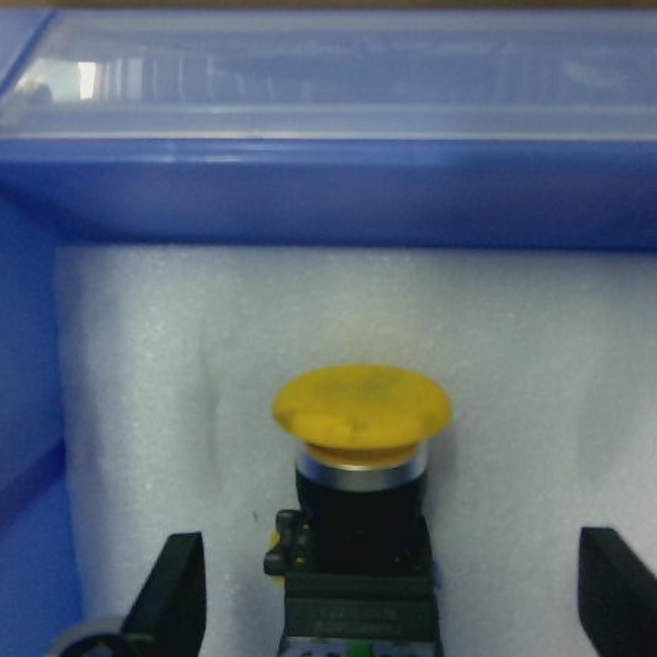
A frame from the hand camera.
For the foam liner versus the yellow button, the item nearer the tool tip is the yellow button.
